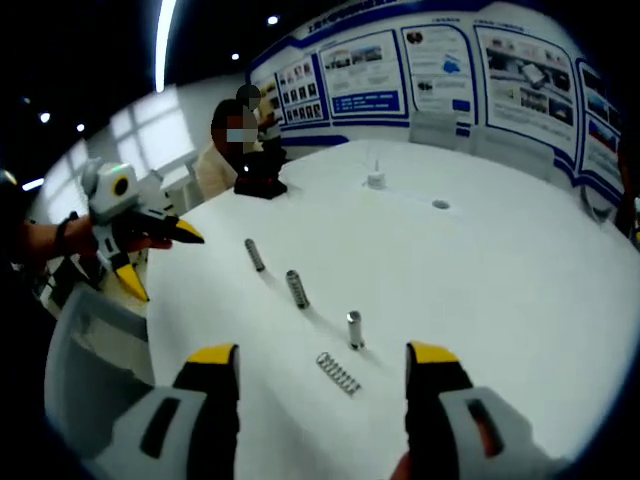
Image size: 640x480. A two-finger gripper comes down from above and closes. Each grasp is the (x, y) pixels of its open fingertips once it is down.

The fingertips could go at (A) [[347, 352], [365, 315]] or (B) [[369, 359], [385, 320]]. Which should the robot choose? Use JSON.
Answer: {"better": "A", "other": "misses"}

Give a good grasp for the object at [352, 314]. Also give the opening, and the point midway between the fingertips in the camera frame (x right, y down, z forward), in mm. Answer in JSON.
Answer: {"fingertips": [[338, 326], [373, 338]], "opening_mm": 37, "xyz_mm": [31, 80, 187]}

